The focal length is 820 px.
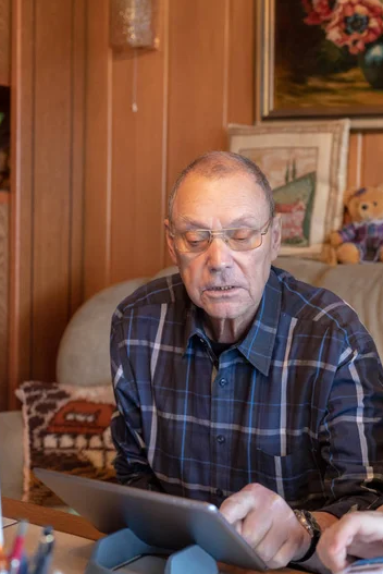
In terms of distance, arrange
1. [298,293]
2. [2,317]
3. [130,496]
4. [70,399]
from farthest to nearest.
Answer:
1. [2,317]
2. [70,399]
3. [298,293]
4. [130,496]

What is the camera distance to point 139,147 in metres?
3.17

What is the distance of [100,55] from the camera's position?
323cm

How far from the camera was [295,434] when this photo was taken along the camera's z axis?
1387 mm

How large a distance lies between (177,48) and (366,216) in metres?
1.05

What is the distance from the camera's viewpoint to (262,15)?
2.80 m

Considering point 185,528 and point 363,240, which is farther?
point 363,240

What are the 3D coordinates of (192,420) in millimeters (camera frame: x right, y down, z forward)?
(1, 240, 1463)

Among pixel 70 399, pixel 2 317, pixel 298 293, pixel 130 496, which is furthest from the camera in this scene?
pixel 2 317

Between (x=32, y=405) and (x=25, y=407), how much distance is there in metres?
0.02

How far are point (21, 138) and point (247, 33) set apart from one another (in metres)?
0.88

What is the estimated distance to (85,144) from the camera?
3.27 meters

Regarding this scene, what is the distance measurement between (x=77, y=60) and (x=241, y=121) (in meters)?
0.74

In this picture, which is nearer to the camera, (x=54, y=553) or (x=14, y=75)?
(x=54, y=553)

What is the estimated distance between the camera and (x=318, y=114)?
269 cm

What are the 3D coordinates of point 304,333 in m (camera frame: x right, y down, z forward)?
(0.19, 0.08, 1.42)

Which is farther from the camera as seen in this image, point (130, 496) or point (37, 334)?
point (37, 334)

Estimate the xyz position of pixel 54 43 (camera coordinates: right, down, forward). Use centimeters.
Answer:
(-51, -91, 306)

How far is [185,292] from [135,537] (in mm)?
625

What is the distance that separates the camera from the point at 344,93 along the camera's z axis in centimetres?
264

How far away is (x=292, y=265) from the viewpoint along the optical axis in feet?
7.73

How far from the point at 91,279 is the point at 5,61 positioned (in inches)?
35.3

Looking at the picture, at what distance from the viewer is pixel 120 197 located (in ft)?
10.6
